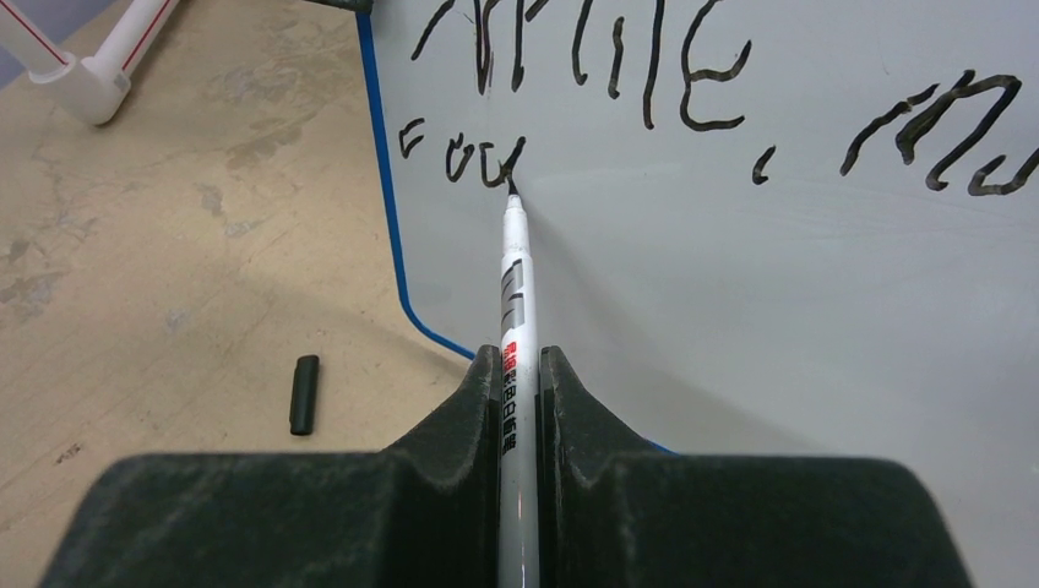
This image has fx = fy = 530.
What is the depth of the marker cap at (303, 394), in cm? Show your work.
Physical span ≈ 4.3 cm
Edge pixels: (300, 434), (308, 354)
Span in pixels = √((308 − 300)² + (434 − 354)²) = 80 px
Distance = focal length × physical span / span in pixels = 530 × 4.3 / 80 = 28.5 cm
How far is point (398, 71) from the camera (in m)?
0.180
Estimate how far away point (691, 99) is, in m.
0.137
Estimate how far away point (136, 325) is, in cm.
32.5
